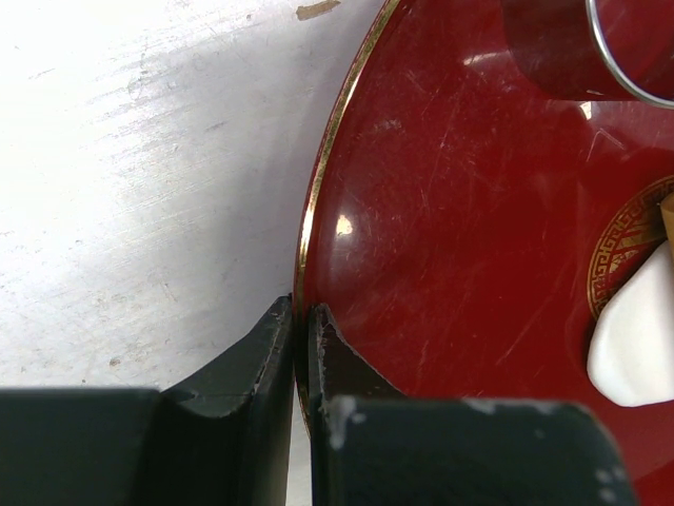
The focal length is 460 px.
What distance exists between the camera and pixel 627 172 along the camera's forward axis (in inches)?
6.33

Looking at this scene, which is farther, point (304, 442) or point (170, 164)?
point (170, 164)

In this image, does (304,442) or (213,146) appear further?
(213,146)

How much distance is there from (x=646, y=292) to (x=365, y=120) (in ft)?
0.412

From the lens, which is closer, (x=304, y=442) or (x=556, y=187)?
(x=304, y=442)

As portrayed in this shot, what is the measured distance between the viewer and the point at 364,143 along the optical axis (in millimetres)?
137

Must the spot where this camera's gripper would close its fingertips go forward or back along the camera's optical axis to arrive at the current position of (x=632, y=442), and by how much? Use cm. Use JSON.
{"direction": "forward", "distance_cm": 5.8}

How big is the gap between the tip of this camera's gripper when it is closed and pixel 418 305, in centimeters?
4.0

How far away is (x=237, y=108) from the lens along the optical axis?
12.9cm

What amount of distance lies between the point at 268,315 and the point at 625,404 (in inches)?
6.22

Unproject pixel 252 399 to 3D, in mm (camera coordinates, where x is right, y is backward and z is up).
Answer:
(-13, -71, -23)

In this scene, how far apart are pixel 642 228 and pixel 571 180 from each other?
3.8cm

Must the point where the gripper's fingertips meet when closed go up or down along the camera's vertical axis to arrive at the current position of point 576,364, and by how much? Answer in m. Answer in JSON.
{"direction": "down", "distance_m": 0.026}

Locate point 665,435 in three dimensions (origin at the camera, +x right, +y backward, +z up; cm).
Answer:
(14.9, -21.0, -8.3)

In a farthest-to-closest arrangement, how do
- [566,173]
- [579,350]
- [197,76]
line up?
[579,350] → [566,173] → [197,76]

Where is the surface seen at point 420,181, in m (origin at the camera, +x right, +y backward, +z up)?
(0.026, -0.144, 0.022)

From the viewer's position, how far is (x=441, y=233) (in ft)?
0.499

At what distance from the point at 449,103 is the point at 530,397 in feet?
0.396

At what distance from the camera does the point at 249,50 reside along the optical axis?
0.412 feet

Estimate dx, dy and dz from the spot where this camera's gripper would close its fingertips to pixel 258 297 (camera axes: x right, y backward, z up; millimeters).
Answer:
(-15, 0, 4)

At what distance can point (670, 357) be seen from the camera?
0.183m

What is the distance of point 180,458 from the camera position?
0.137 feet

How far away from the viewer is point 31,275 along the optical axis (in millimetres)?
130

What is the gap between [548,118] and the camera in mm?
147

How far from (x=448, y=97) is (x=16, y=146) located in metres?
0.123

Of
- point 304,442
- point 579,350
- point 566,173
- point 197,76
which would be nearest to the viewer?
point 304,442
